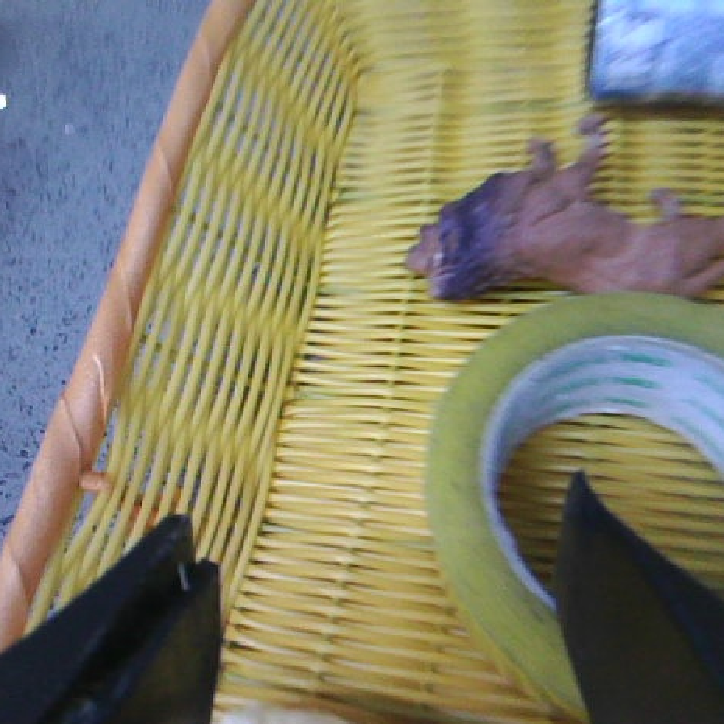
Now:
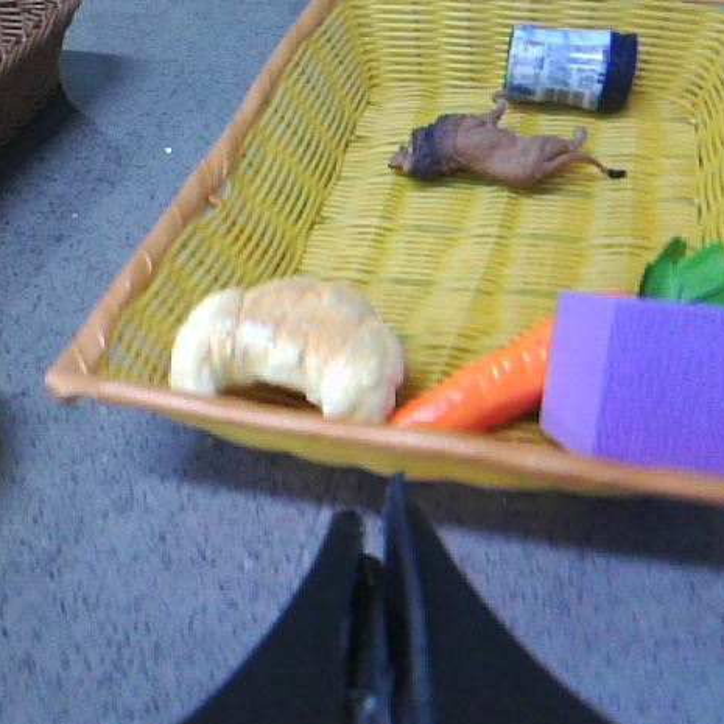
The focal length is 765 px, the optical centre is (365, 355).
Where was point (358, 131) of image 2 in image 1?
[343, 179]
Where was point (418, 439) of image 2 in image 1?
out of view
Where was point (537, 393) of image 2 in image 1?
out of view
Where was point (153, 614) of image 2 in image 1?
out of view
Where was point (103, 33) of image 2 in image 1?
out of view
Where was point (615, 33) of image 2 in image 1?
out of view
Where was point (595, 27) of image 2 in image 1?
out of view
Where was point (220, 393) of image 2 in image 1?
out of view
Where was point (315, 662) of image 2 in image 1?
on the gripper
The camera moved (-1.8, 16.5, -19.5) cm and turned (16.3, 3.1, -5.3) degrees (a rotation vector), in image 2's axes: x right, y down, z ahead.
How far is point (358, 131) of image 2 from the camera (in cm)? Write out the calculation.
Same point in image 1: (343, 179)
Lens distortion: small
Without the rotation = (343, 179) rotated by (-16.3, -3.1, 5.3) degrees = (308, 396)
Shift in y = 396 - 131 = 265 px
Pixels from centre = 396 - 355 = 41 px
Depth = (focal length * move down - pixels from centre * move ahead) / shift = (765 * 16.5 - 41 * (-19.5)) / 265 = (12622.5 - (-799.5)) / 265 = 13422 / 265 = 50.6 cm
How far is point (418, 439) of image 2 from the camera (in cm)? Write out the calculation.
Same point in image 1: out of view, so can't triangulate
Depth ~ 25.8 cm
